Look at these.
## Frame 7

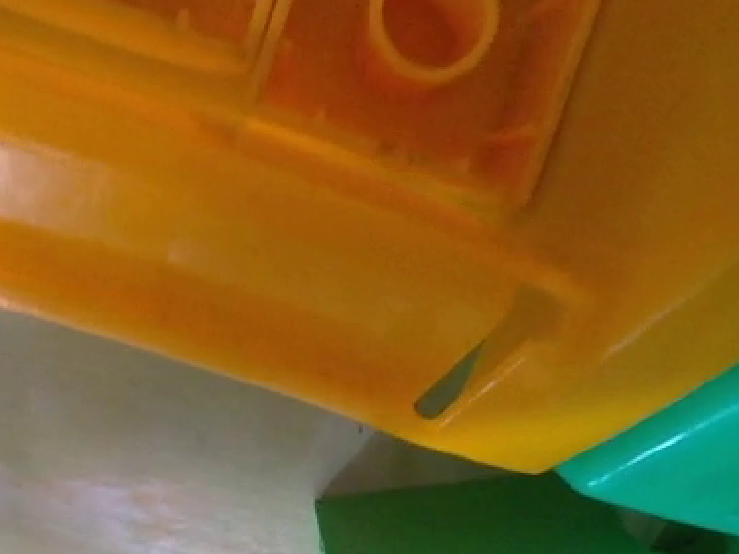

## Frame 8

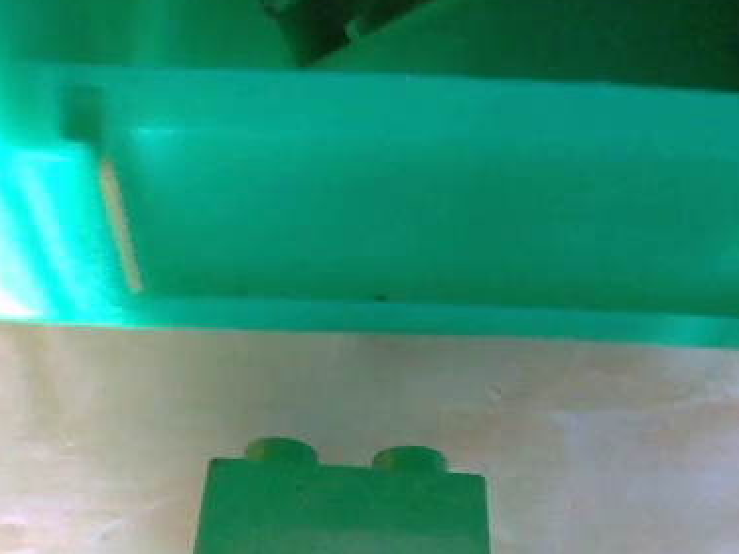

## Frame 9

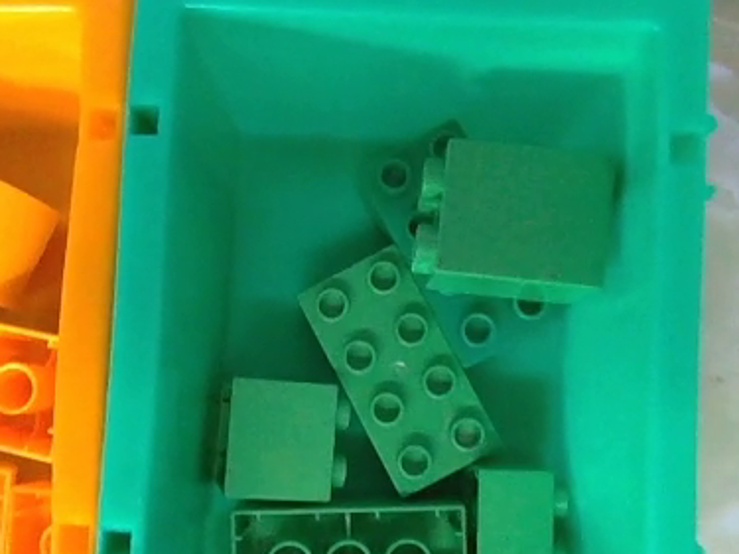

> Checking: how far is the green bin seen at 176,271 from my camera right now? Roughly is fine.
17cm
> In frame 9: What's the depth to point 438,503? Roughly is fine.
21cm
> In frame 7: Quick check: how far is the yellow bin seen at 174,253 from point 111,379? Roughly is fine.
5cm
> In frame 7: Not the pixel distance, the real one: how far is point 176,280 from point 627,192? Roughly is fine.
4cm
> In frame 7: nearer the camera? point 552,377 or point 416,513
point 552,377
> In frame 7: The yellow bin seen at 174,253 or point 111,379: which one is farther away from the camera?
point 111,379
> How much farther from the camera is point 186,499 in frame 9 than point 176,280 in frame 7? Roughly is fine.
12cm
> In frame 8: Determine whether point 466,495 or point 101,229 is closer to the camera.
point 101,229
